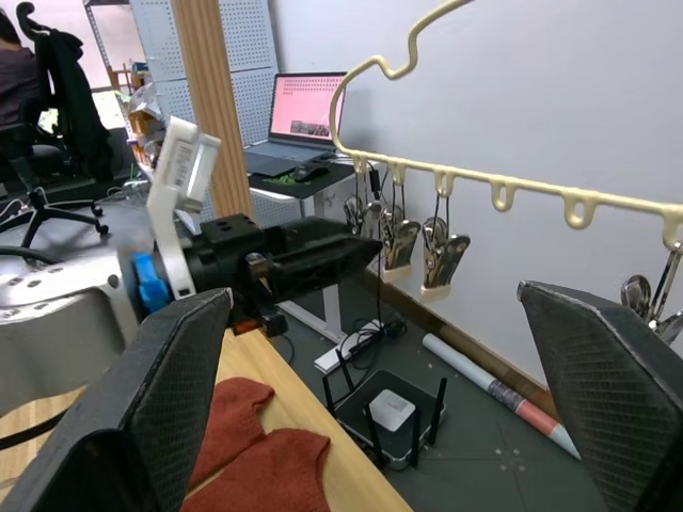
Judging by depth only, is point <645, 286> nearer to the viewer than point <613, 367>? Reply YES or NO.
NO.
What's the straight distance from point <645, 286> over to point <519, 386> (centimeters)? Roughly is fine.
Just about 107 cm.
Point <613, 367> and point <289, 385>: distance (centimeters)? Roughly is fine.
That's roughly 39 cm.
